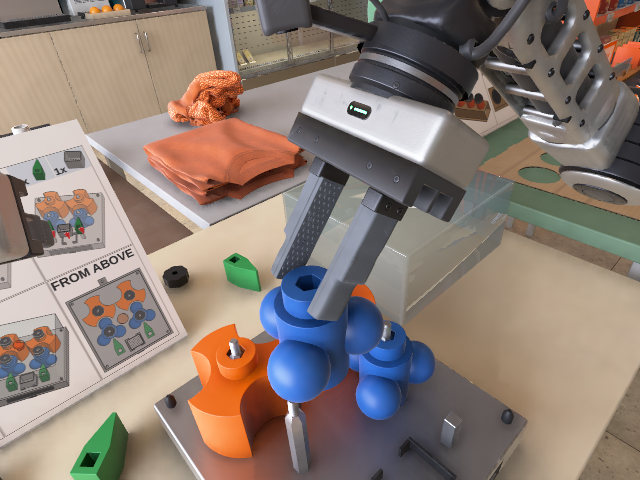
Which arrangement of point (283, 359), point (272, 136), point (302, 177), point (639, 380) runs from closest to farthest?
1. point (283, 359)
2. point (302, 177)
3. point (272, 136)
4. point (639, 380)

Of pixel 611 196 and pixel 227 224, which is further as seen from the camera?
pixel 227 224

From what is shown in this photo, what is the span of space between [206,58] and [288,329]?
404.2cm

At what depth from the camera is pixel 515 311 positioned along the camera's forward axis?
556mm

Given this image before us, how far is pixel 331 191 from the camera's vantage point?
26.8cm

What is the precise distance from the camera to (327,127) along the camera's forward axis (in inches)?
9.66

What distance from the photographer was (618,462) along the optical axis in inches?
45.23

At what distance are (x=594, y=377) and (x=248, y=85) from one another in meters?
3.992

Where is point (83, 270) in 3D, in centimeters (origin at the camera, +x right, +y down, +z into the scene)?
(-27.9, 3.6, 48.6)

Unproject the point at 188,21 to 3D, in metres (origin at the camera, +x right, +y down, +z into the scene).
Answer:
(-1.133, -1.883, 3.540)

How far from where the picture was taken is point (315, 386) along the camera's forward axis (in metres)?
0.255

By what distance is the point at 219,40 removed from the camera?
381.0cm

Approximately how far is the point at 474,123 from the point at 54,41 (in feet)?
10.754

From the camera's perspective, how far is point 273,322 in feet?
0.971

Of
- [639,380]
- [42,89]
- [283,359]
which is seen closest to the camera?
[283,359]

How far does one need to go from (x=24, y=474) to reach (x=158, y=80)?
371.0cm

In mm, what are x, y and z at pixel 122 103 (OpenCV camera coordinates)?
(-1653, -1143, 3440)

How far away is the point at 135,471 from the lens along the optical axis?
408 mm

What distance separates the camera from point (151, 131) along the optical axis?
4.074ft

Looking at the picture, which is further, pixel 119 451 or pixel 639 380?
pixel 639 380

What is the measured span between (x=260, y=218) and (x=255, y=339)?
0.345 meters

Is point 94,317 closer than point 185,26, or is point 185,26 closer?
point 94,317

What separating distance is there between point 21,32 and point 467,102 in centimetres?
325.2
